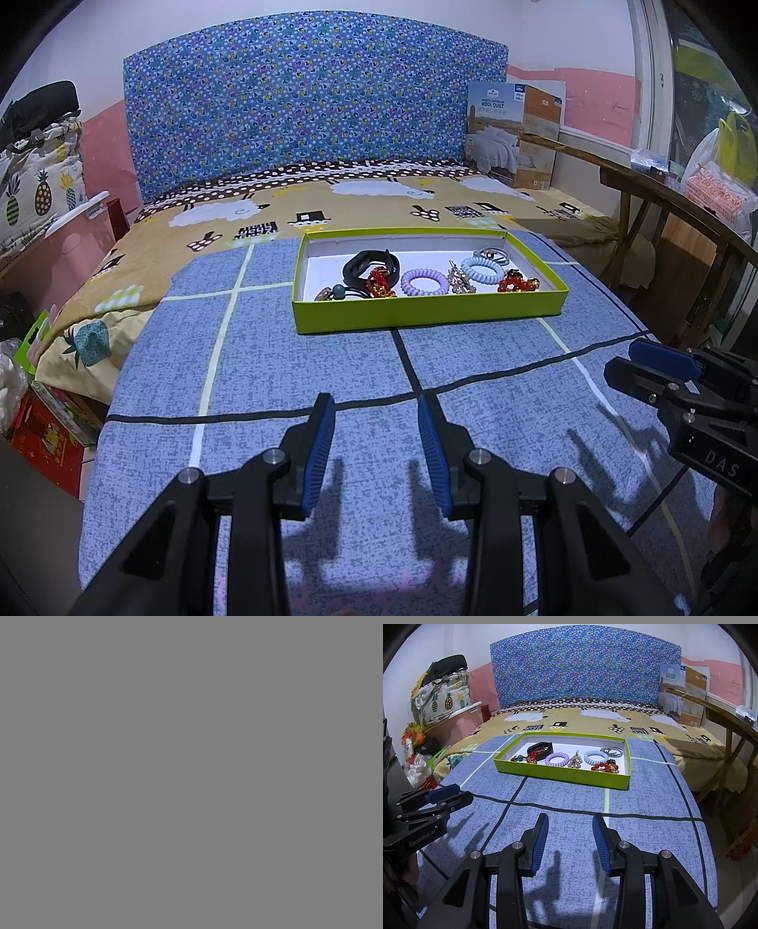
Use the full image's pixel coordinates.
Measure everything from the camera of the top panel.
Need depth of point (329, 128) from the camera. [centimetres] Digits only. 110.8
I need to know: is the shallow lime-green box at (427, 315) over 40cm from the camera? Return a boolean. false
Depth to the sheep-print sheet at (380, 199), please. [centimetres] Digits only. 81.8
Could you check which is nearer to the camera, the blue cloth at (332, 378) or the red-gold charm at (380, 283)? blue cloth
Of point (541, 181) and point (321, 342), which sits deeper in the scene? point (541, 181)
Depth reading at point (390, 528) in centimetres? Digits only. 12.7
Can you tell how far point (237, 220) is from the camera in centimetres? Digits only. 68.4
